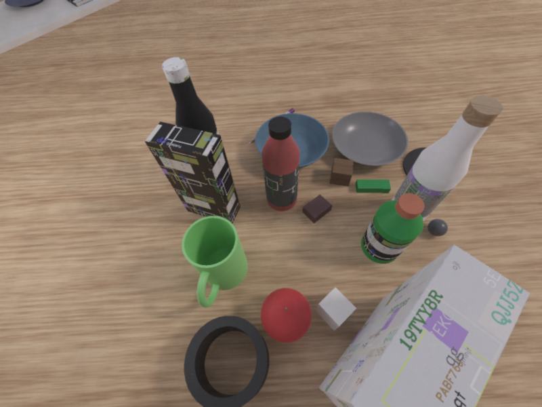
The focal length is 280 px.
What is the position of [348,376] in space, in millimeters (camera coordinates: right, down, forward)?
(68, 153, 243)

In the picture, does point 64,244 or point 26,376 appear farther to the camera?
point 64,244

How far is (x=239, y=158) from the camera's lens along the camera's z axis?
56.7 centimetres

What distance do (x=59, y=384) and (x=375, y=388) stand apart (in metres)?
0.422

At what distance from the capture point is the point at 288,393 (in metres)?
0.357

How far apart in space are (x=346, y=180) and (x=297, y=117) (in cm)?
17.6

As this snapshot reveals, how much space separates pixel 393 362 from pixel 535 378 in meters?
0.317

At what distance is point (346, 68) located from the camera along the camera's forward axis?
707 mm

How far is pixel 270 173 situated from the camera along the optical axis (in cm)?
41.1

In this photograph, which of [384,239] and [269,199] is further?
[269,199]

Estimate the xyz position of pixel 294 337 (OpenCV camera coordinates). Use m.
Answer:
(0.030, 0.169, 0.348)

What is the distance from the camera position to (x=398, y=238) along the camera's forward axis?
36.0 centimetres

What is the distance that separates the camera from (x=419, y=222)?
35.6 cm

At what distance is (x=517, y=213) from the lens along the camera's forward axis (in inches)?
18.63

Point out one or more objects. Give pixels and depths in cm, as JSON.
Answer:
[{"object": "block", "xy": [335, 308], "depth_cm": 36.4}, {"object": "box", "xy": [430, 338], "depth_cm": 20.1}]

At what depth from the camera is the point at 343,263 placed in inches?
17.41

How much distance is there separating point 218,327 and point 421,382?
0.243 meters

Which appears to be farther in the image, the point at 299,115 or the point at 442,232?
the point at 299,115
